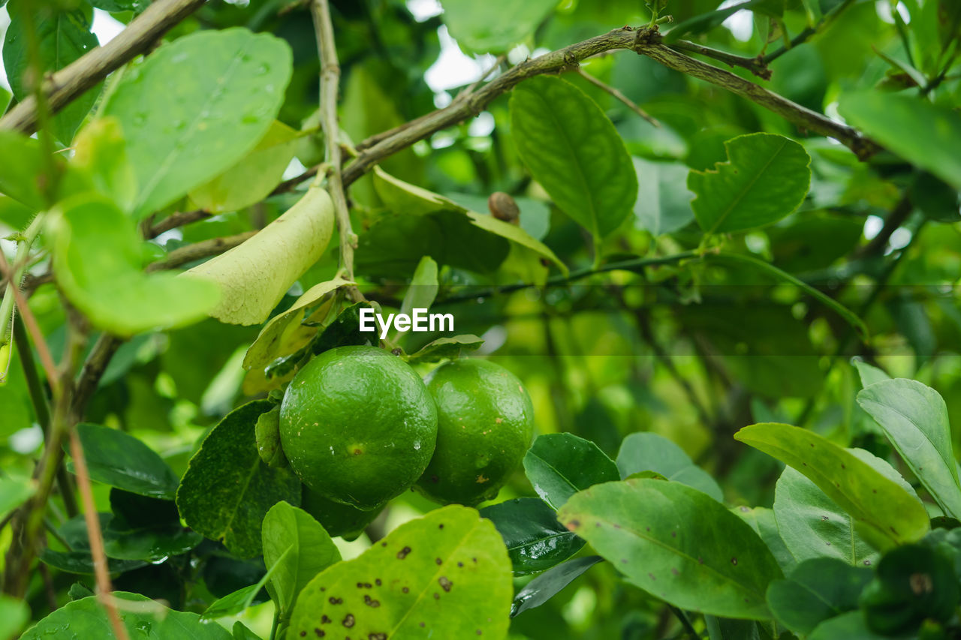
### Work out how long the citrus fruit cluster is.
~7.7 cm

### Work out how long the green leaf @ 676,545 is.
~6.0 cm

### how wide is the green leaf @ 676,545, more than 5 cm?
No

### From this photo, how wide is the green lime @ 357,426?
~4.7 cm

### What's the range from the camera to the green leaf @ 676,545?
~25.3 cm

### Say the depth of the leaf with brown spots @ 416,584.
~25.0 cm

